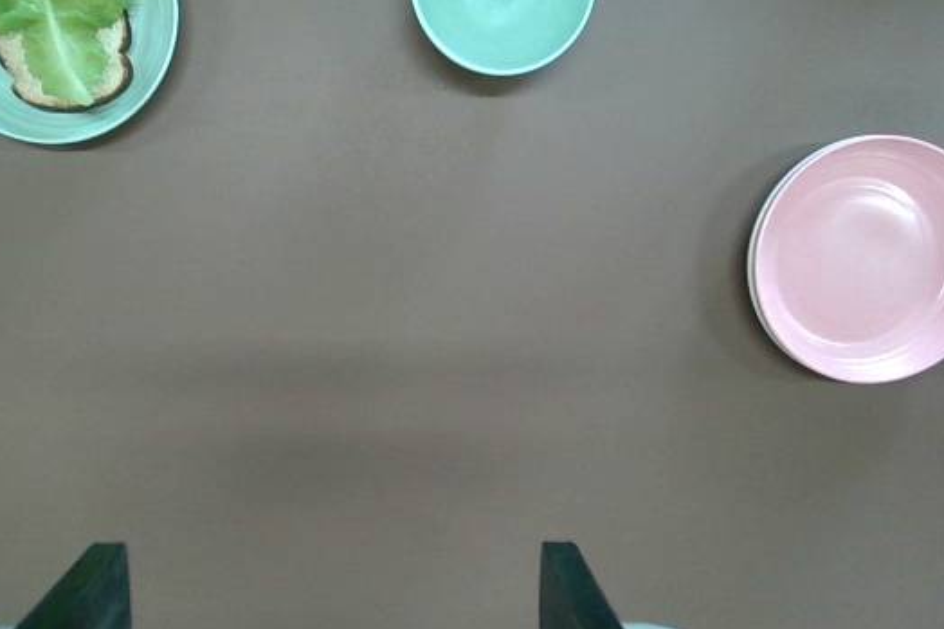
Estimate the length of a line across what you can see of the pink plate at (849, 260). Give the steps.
Real size ≈ 19.4 cm
Edges: (849, 139), (849, 381)
Size in pixels = 381 − 139 = 242 px
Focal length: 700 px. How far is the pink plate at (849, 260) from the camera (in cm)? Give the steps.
Depth = focal length × real size / size in pixels = 700 × 19.4 / 242 = 56.1 cm
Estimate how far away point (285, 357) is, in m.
0.580
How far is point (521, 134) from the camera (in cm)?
56.2
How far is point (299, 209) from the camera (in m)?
0.566
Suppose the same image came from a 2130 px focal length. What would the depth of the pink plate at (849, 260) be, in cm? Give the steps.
Depth = focal length × real size / size in pixels = 2130 × 19.4 / 242 = 170.8 cm
